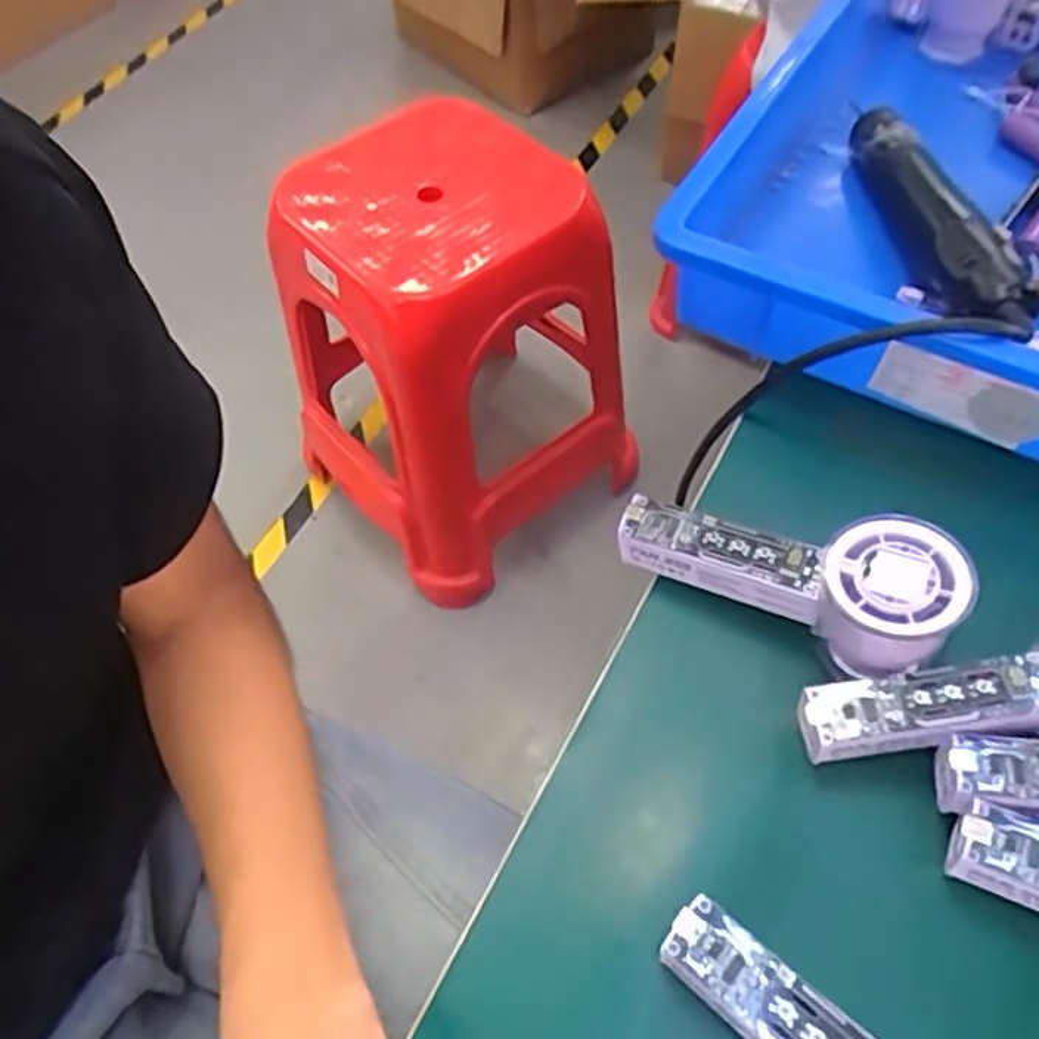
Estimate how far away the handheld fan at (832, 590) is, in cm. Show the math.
Opposite edges: (622, 560), (979, 586)
Actual size ≈ 16.0 cm
Apparent size = √((979 - 622)² + (586 - 560)²) = 358 px
Focal length ≈ 850 px
Distance = focal length · actual size / apparent size = 850 · 16.0 / 358 = 38.0 cm
